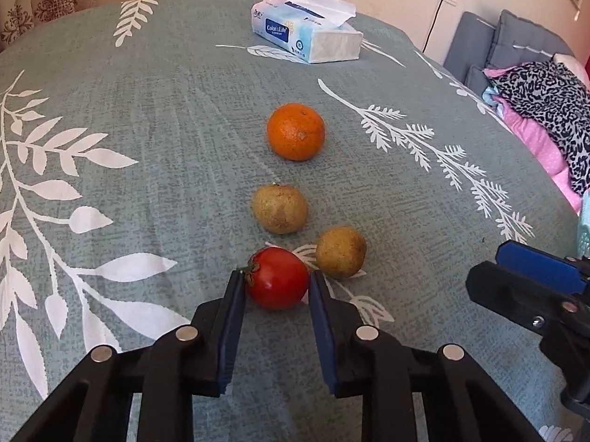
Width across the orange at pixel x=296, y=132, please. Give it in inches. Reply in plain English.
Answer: The orange at pixel x=296, y=132 is roughly 1.5 in across.
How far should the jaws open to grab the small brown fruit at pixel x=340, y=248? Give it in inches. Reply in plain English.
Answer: For the small brown fruit at pixel x=340, y=248, the width is 1.0 in.
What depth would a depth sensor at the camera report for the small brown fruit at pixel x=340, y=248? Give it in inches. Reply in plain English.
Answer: The distance between the lens and the small brown fruit at pixel x=340, y=248 is 5.3 in.
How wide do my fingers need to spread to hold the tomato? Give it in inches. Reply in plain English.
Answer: The estimated width of the tomato is 1.1 in.
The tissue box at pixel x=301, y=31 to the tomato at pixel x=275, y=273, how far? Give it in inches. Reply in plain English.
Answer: The distance separating the tissue box at pixel x=301, y=31 and the tomato at pixel x=275, y=273 is roughly 10.9 in.
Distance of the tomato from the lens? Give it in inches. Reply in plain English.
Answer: The tomato has a depth from the camera of 4.4 in.
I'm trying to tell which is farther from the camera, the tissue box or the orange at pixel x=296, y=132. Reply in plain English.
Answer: Looking at the tissue box and the orange at pixel x=296, y=132, the one further back is the tissue box.
